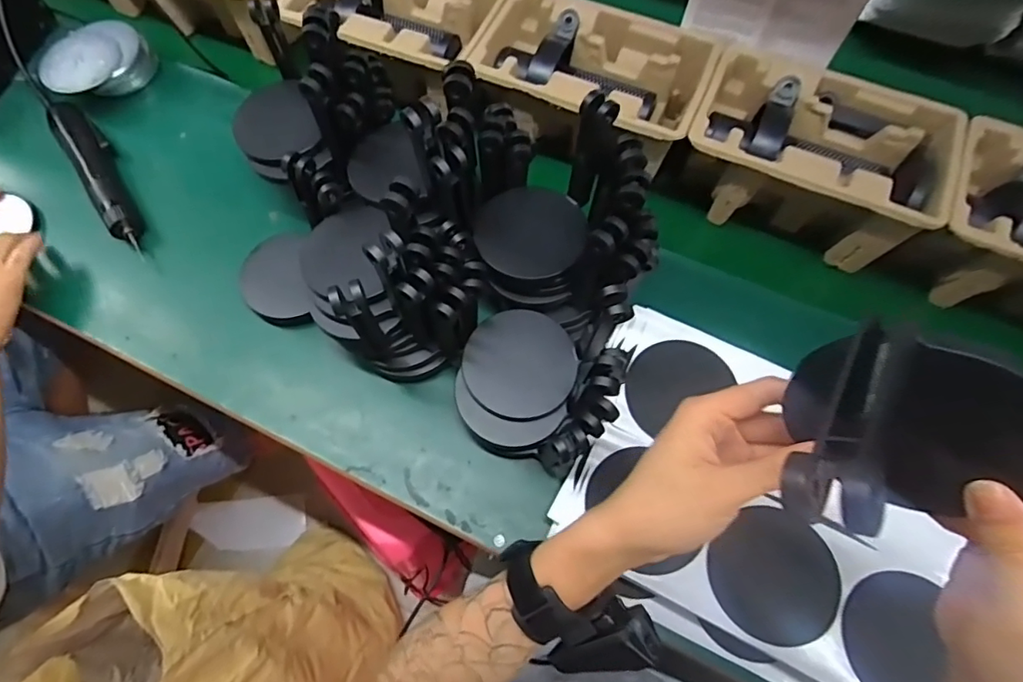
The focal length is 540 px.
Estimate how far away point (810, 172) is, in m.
0.49
